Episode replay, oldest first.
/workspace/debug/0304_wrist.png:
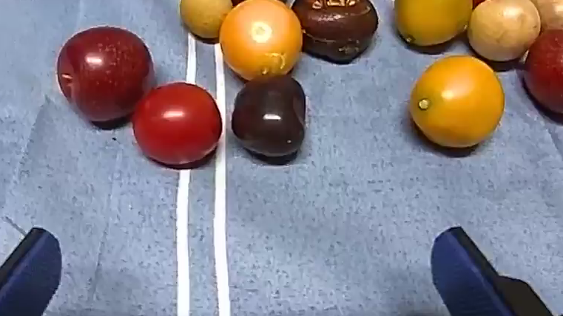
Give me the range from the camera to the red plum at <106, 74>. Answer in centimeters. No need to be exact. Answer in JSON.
{"value_cm": 17}
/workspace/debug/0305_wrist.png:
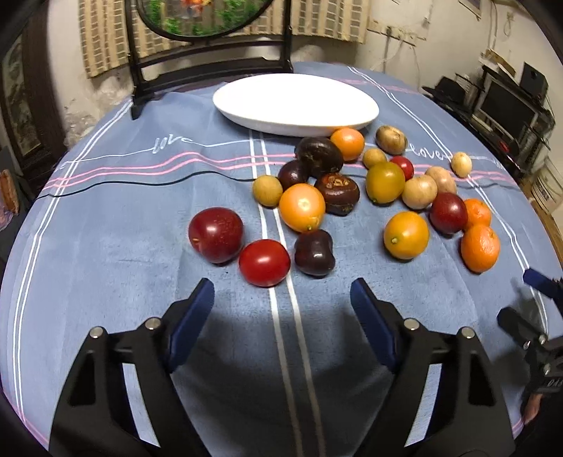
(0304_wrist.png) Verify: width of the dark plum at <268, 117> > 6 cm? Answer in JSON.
{"value": false}
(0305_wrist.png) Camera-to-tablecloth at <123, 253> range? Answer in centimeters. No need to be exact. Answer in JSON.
{"value_cm": 15}
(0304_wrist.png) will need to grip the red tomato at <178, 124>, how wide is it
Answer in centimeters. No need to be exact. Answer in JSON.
{"value_cm": 3}
